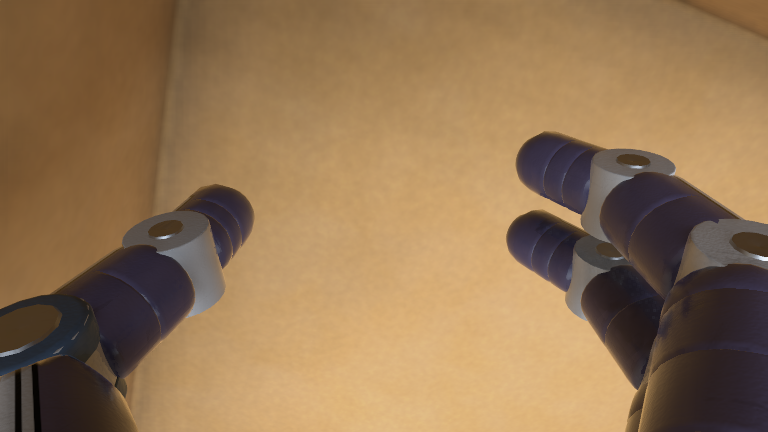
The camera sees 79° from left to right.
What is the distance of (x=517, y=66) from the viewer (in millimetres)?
213

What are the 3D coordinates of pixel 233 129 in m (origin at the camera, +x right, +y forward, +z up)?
(-0.074, 0.228, 0.042)

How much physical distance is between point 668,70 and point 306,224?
0.192 metres

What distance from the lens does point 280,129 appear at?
22.8 cm

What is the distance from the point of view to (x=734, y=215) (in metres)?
0.079

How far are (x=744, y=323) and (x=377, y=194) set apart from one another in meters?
0.198

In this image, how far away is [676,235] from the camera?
7.8cm

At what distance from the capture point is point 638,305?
0.094 metres

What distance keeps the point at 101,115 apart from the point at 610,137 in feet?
0.725

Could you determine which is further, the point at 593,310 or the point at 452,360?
the point at 452,360

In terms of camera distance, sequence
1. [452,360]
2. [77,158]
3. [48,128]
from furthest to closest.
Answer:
[452,360] > [77,158] > [48,128]

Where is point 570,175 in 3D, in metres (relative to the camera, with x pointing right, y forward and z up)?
(0.042, 0.105, 0.009)

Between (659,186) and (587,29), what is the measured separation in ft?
0.476

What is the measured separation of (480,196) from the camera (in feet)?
0.810

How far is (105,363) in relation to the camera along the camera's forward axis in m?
0.082

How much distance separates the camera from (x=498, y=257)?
0.875ft

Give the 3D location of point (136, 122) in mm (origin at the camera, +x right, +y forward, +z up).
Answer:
(-103, 193, 39)

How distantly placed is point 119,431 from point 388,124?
0.183 metres

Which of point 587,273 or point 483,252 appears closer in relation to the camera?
point 587,273

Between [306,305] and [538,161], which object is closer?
[538,161]

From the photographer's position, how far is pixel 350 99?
0.220 meters

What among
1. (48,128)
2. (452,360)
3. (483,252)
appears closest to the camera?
(48,128)

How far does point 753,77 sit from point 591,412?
0.239 meters
